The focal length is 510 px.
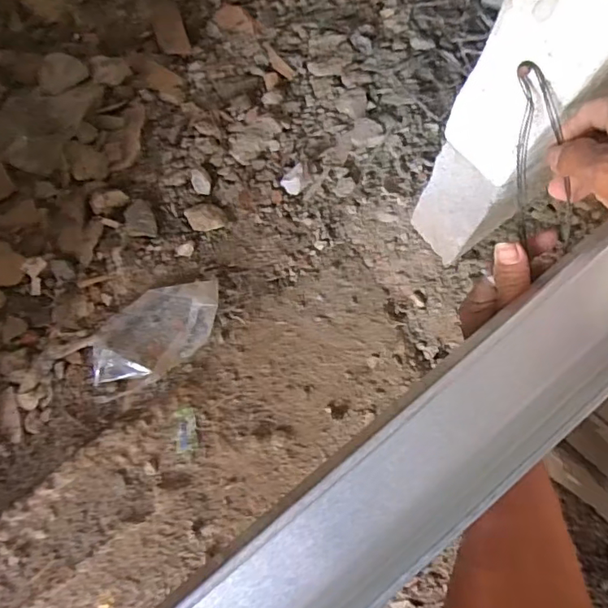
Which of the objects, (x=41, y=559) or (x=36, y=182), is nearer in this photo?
(x=41, y=559)

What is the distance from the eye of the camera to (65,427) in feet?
1.98

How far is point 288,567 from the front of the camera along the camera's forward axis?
1.041 feet

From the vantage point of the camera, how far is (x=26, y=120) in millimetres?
760

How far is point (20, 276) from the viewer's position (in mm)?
665

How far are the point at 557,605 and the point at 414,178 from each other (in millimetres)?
481

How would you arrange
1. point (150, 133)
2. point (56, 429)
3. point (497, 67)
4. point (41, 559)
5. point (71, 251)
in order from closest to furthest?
point (497, 67)
point (41, 559)
point (56, 429)
point (71, 251)
point (150, 133)

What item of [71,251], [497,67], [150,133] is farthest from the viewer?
[150,133]

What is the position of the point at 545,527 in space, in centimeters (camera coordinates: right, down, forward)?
(14.4, 13.3, 30.4)

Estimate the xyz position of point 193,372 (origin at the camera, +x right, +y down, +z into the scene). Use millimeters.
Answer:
(-133, 83, 613)

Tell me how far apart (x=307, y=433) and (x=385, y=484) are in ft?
0.85

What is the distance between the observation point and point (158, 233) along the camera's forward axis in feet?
2.23

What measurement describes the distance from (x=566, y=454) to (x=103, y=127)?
0.73m

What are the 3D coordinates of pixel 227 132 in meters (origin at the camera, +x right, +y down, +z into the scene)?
(-0.110, -0.245, 0.729)

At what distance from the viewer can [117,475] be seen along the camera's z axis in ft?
1.85

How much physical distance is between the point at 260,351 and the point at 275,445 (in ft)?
0.36

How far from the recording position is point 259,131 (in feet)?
2.36

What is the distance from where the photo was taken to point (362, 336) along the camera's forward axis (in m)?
0.61

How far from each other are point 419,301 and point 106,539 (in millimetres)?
441

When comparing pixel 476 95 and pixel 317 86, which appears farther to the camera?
pixel 317 86

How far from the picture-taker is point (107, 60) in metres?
0.78

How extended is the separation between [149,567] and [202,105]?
2.008 feet

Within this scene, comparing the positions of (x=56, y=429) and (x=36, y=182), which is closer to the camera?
(x=56, y=429)
